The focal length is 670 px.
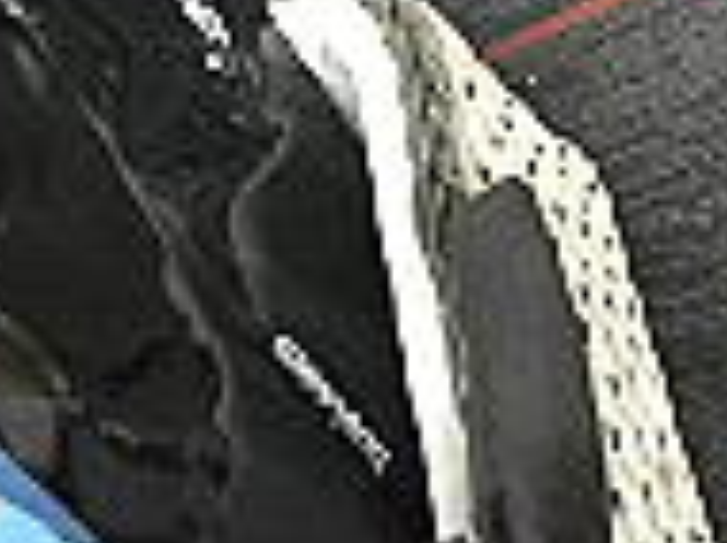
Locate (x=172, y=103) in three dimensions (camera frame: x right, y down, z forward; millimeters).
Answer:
(-46, -41, 162)

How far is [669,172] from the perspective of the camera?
0.927 feet

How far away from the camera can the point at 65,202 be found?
0.478 ft

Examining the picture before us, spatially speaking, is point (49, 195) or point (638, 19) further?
point (638, 19)

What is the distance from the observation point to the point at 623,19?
29.5cm

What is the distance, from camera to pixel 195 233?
0.162 metres

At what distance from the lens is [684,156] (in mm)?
280

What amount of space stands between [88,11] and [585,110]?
226 mm

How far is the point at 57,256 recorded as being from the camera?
0.475ft

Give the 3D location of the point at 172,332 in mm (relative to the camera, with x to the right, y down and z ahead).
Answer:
(-44, 14, 156)

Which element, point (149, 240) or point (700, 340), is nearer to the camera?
point (149, 240)

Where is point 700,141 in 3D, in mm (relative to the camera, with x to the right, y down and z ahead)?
(143, -55, 276)

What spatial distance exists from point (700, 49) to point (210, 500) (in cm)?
26.2

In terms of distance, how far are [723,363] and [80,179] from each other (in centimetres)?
24.9

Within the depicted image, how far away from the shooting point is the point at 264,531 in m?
0.161

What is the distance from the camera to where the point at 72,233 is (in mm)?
146

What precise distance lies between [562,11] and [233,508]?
0.873 ft

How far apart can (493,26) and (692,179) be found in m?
0.124

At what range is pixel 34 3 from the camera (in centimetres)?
14.4
